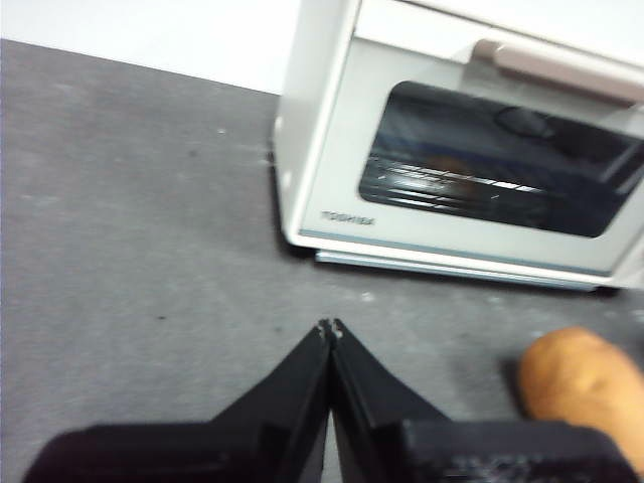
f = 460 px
### How far does the camera sit from the spot at column 350, row 161 in inches? Just the number.
12.4

### What's the distance to the spot at column 194, row 116 from the camera position in inches? Just the number.
22.8

### How far off is the spot at column 255, row 160 from whoever took this picture in inches? Just the number.
20.3

### Would you say the spot at column 37, row 395 or the spot at column 52, row 25 is farther from the camera?
spot at column 52, row 25

### what's the real distance the spot at column 52, row 25 to the spot at column 194, row 116
Give it in inches. Just the number.
10.1

### What's the distance from my viewpoint to the spot at column 277, row 22 in inches? Just the number.
26.5

### Less than 44 inches from the camera: is that where the spot at column 131, row 71 is? Write 1 for yes and 0 for no.
1

